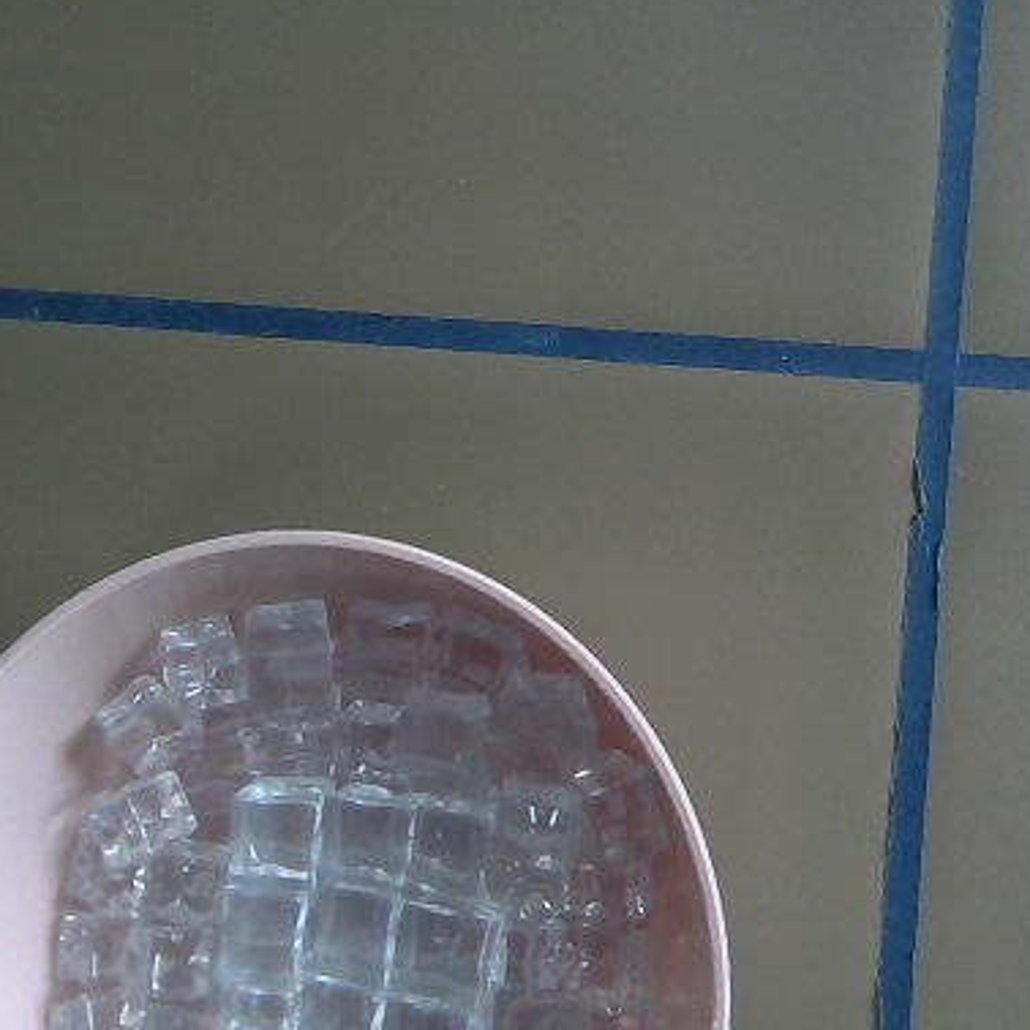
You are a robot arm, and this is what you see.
The physical width of the ice cube at pixel (200, 652) comes out to 2 centimeters.
